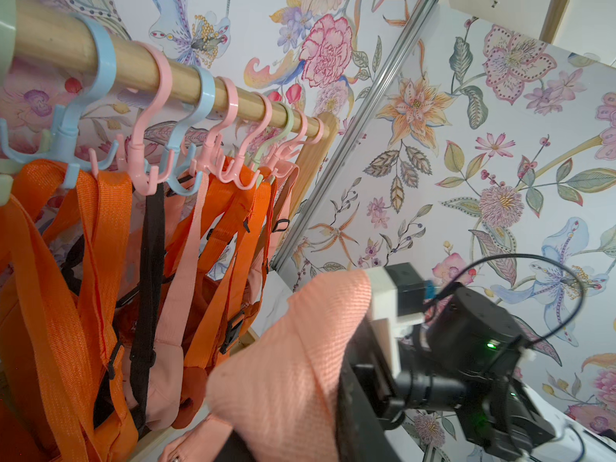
Depth-wise, along the approach, the blue hook at (66, 118) lies in front of the fingers by fourteen centimetres.
To be aimed dead at the blue hook at (66, 118), I should move in my camera view up.
The Euclidean distance from the gripper fingertips to the strap at (153, 228) is twenty-four centimetres.
The left/right displacement of the blue hook at (66, 118) relative to the tool tip is seventeen centimetres to the left.
